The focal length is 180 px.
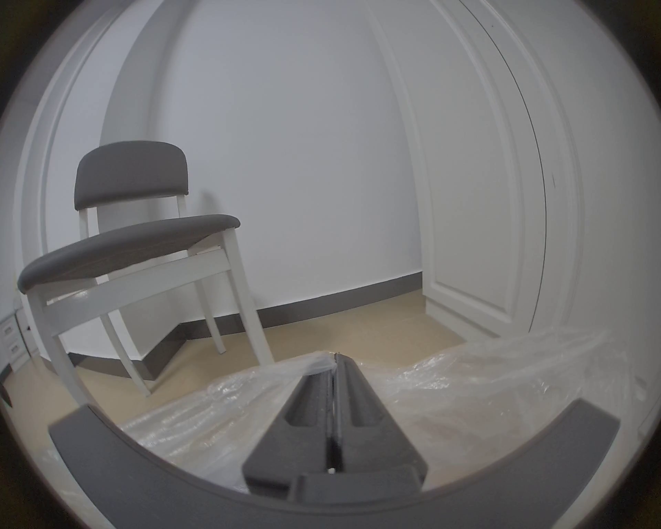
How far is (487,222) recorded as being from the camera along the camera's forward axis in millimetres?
318

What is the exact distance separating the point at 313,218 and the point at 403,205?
417 mm

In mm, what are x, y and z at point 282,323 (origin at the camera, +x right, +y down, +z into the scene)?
(-213, 254, 750)

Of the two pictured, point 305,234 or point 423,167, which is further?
point 305,234

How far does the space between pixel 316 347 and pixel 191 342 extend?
60.5 cm

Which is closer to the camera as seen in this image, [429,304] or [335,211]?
[429,304]

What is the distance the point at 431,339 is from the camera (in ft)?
1.66

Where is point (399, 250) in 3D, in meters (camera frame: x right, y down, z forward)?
(0.321, -0.072, 0.799)

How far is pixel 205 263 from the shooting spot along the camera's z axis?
0.25 meters

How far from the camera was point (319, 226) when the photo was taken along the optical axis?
707 mm

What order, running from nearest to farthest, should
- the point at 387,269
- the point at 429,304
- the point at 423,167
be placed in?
the point at 423,167
the point at 429,304
the point at 387,269

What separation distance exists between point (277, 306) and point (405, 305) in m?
0.55

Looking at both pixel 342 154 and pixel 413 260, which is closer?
pixel 342 154

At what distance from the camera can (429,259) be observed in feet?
1.83

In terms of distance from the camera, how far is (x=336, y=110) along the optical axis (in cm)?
61.0

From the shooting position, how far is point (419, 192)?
1.733 ft

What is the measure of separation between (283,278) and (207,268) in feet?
1.54

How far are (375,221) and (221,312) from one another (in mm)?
782

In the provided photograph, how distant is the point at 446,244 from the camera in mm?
469

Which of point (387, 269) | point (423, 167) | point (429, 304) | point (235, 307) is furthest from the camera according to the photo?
point (387, 269)

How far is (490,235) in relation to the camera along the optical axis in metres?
0.32

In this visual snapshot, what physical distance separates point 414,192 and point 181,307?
1187mm

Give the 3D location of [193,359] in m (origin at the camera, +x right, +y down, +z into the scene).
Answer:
(-0.537, 0.365, 0.540)
